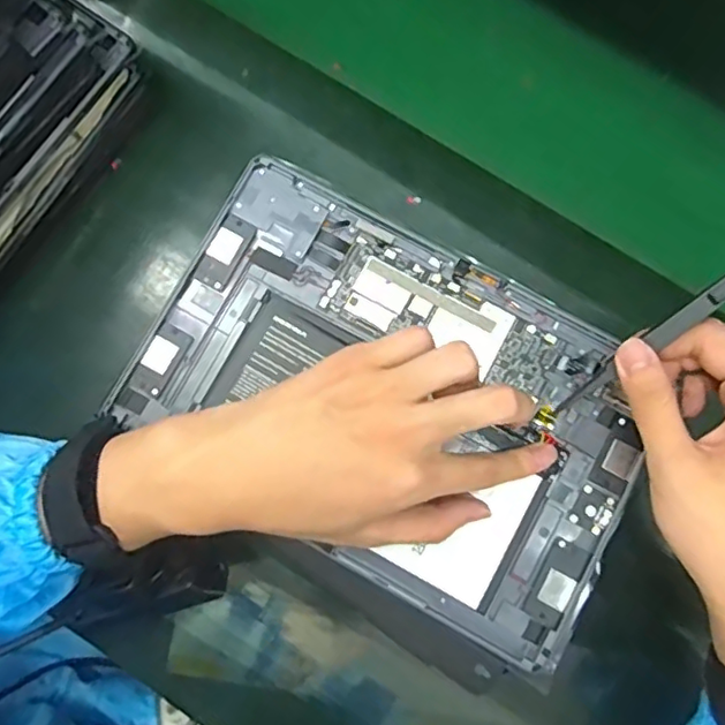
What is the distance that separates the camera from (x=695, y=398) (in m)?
0.31

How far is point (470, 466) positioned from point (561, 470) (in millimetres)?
64

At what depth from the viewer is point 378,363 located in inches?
11.12

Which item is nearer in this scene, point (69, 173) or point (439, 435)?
point (439, 435)

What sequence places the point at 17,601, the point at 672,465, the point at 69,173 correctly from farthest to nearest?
the point at 69,173, the point at 17,601, the point at 672,465

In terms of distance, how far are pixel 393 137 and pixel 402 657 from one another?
1.410 ft

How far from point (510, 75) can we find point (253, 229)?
0.25 m

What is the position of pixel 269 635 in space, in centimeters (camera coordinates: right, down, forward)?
(-8.4, 24.8, 59.5)

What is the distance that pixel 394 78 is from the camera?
0.46 m

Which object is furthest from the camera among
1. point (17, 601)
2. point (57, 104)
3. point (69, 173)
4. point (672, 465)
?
point (69, 173)

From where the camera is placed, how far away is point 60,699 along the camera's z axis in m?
0.45

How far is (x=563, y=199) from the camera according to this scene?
0.47 metres

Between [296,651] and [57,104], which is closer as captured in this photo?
[57,104]

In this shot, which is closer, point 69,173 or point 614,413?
point 614,413

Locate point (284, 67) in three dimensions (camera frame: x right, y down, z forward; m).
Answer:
(-0.054, -0.203, 0.442)

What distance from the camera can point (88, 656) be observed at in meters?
0.49

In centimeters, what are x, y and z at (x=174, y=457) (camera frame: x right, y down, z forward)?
(-8.0, 4.0, 28.0)

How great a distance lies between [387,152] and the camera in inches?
17.02

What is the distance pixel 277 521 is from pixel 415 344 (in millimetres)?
97

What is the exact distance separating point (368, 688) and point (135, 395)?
366mm

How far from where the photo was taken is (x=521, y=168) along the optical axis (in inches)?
18.46

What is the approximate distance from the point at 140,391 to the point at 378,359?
13.6cm

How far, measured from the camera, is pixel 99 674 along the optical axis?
47.8 centimetres
